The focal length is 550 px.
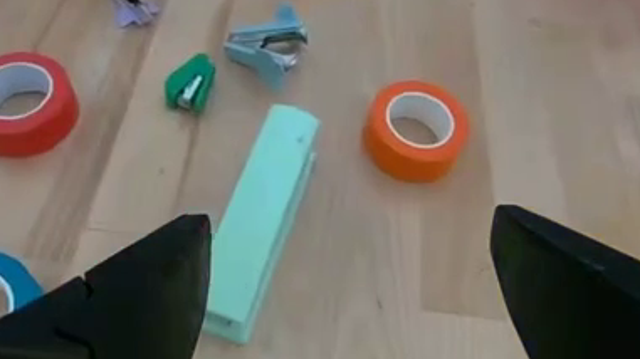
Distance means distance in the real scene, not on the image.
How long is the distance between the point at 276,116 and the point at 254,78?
8.9cm

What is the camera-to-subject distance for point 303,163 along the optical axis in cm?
27.6

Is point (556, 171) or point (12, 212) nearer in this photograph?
point (12, 212)

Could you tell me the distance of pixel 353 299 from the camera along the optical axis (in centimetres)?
29.6

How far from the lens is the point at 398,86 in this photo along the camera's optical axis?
1.131 feet

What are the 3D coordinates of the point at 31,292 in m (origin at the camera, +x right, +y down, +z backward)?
(-0.134, 0.052, -0.250)

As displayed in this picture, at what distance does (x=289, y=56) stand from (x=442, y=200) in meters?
0.132

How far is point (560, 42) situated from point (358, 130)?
0.195 m

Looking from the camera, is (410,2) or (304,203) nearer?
(304,203)

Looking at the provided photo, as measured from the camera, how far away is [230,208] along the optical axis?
0.858ft

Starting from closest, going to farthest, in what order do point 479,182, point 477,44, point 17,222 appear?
point 17,222 < point 479,182 < point 477,44

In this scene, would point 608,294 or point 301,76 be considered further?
point 301,76

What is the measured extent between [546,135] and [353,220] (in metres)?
0.156

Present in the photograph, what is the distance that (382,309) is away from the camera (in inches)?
11.62

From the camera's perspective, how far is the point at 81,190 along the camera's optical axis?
0.303 meters

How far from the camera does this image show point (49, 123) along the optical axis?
298mm

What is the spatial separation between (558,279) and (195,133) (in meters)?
0.277

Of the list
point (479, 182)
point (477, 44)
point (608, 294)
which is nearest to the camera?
point (608, 294)

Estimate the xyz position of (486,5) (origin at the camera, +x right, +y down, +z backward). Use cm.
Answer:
(13.5, -14.1, -43.6)

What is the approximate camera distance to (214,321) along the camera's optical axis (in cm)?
26.5

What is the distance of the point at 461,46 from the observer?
40.7 cm

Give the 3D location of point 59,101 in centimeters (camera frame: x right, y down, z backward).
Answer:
(-14.9, -4.5, -30.2)

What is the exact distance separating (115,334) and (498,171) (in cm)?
32.1
